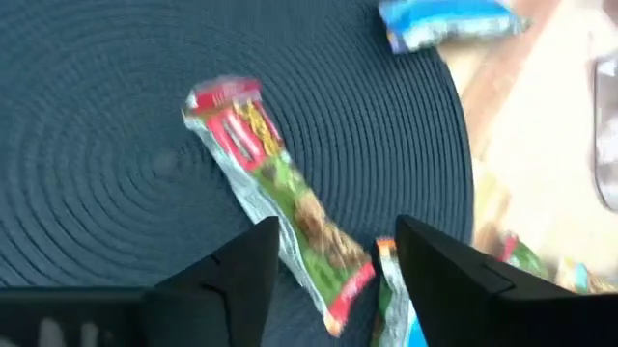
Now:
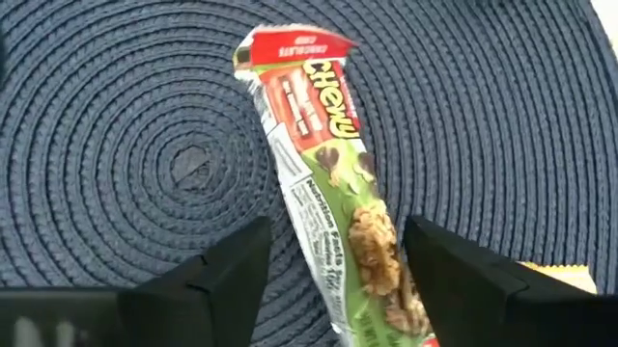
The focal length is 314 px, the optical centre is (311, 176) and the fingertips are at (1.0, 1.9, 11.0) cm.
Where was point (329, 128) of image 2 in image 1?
[264, 151]
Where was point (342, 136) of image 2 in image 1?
[273, 154]
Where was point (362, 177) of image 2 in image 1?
[294, 180]
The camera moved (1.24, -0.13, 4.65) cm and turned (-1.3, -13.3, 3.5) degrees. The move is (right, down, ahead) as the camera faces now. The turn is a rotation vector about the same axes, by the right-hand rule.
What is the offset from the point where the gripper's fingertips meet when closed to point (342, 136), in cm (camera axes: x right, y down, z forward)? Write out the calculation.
Match in image 1: (273, 154)
Lens distortion: small
Corrected for the turn = (273, 154) rotated by (1.3, 13.3, -3.5) degrees = (345, 147)
Parallax in y = 147 - 136 = 11 px
Pixels from centre = 147 - 176 = -29 px
Depth = (focal length · move down - pixels from centre · move ahead) / parallax = (314 · (-0.13) - (-29) · 4.65) / 11 = (-40.82 - (-134.85)) / 11 = 94.03 / 11 = 8.5 cm
Right of the camera = (x - centre x) · depth / focal length = (342 - 311) · 8.5 / 314 = 0.8 cm
Down from the camera = (y - centre y) · depth / focal length = (136 - 176) · 8.5 / 314 = -1.1 cm
Offset = (right, down, depth) - fingertips = (0.8, -1.1, 8.5) - (1.0, 1.9, 11.0) = (-0.2, -3.0, -2.5) cm
Is that point where the fingertips would close? no
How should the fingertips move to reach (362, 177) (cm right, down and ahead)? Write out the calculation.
Match in image 1: (294, 180)
Lens distortion: small
Corrected for the turn = (294, 180) rotated by (1.3, 13.3, -3.5) degrees = (368, 172)
Parallax in x = 368 - 362 = 6 px, too small to triangulate
Depth by eye ≈ 9.3 cm
Right of the camera = (x - centre x) · depth / focal length = (362 - 311) · 9.3 / 314 = 1.5 cm
Down from the camera = (y - centre y) · depth / focal length = (177 - 176) · 9.3 / 314 = 0.0 cm
Offset = (right, down, depth) - fingertips = (1.5, 0.0, 9.3) - (1.0, 1.9, 11.0) = (0.5, -1.9, -1.7) cm
Is that point where the fingertips would close? no
